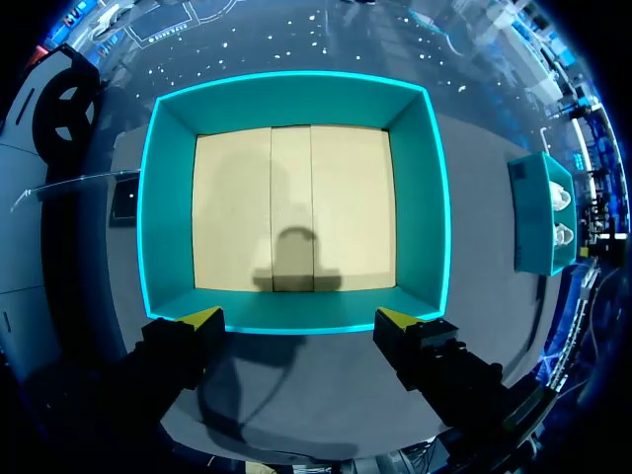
Estimate the camera's range to point <356, 362>. Measure in cm. -> about 34.4cm
Depth to point <178, 232>, please. Measure in cm. -> about 28.1cm
Point <449, 113> vs point <227, 91>: is the first one farther from the camera? -> yes
Depth estimate for point <227, 199>, please. Measure in cm. -> about 32.7cm
Check whether the distance from the camera to point <184, 227> exceeds 57cm. -> no
What's the distance to point <259, 253> from the camera position? Measure in cm. -> about 33.1cm
